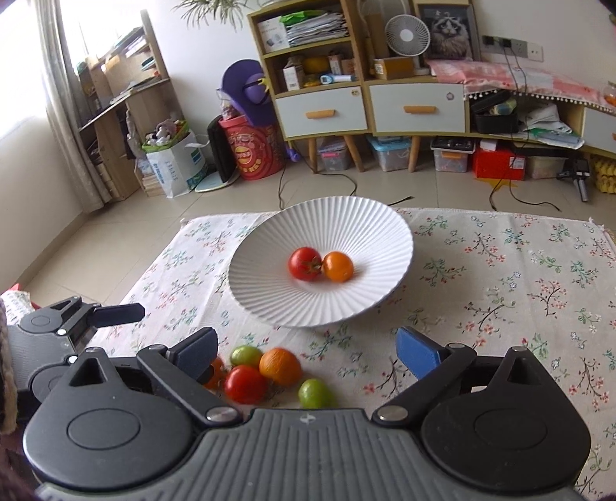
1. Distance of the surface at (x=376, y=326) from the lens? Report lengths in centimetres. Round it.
The depth is 27 cm.
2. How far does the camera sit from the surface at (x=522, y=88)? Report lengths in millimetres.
The camera is 694 mm from the surface at (x=522, y=88).
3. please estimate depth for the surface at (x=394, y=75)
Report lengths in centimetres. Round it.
I'd say 88 cm.
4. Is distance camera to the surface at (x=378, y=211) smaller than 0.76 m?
yes
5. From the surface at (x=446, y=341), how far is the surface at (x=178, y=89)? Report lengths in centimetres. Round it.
My estimate is 183 cm.
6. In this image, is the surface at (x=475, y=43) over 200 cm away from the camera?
no
